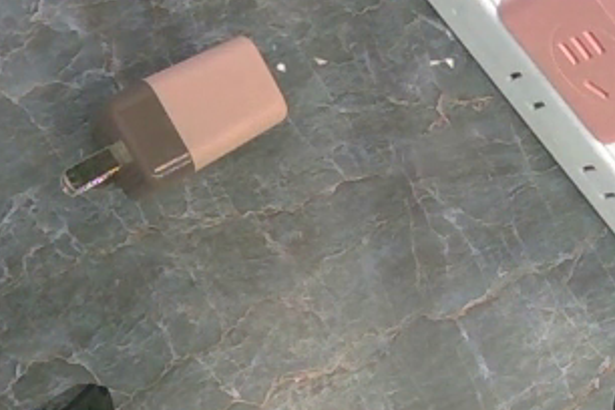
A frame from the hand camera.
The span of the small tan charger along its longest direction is 2.6 in.
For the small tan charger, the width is 1.0 in.
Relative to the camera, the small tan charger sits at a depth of 8.9 in.
